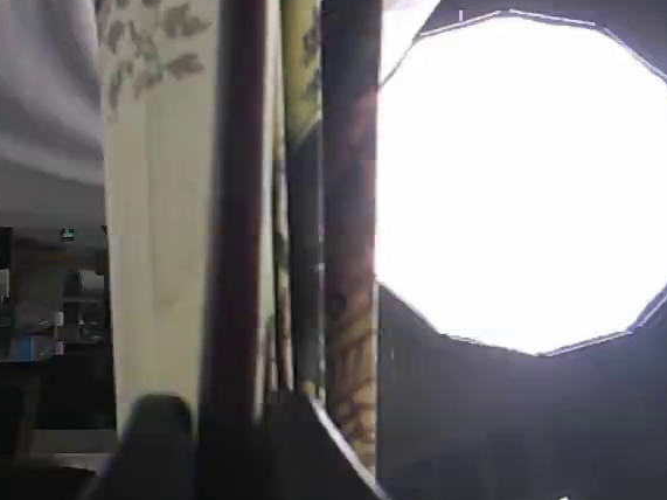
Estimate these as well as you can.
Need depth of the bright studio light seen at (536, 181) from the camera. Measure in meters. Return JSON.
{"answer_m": 2.739}

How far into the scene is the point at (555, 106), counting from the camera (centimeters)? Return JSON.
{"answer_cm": 274.7}

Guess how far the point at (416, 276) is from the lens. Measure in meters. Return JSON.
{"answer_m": 2.729}

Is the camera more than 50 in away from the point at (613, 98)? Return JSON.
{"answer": true}

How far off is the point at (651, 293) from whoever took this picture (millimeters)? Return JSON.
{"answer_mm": 2808}

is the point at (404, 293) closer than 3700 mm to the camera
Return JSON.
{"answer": true}

